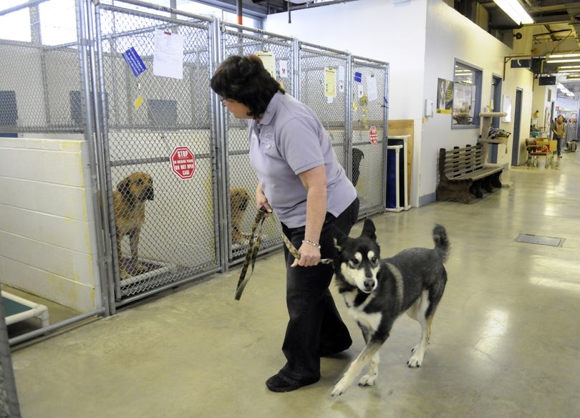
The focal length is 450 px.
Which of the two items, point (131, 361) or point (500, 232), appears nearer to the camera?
point (131, 361)

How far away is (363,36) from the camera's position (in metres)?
7.44

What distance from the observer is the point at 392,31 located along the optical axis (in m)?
7.09

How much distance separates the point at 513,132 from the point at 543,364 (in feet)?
41.2

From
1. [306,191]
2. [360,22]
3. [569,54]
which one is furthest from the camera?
[569,54]

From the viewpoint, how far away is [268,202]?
2.31 meters

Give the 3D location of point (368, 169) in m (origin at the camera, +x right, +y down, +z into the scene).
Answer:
(1.12, -0.56, 6.41)

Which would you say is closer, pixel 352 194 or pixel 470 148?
pixel 352 194

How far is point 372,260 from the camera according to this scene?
2.05 m

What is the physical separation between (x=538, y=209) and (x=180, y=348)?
6.22m

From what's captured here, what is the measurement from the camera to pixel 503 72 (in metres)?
11.1

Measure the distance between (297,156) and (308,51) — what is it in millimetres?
3315

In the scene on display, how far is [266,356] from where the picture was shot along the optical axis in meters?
2.61

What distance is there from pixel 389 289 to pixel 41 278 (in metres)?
2.66

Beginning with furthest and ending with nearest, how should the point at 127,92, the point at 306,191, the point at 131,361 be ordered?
1. the point at 127,92
2. the point at 131,361
3. the point at 306,191

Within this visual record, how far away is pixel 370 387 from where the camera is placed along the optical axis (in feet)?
7.54

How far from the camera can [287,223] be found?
215 cm

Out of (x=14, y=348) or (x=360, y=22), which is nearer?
(x=14, y=348)

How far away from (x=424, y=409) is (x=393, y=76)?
237 inches

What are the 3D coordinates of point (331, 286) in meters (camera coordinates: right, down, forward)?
(0.35, 0.65, 3.77)

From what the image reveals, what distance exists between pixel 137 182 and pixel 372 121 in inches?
160

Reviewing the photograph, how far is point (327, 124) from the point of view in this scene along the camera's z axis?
5.41 m

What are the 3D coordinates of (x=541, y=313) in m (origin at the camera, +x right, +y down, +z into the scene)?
(1.79, 0.74, 3.19)
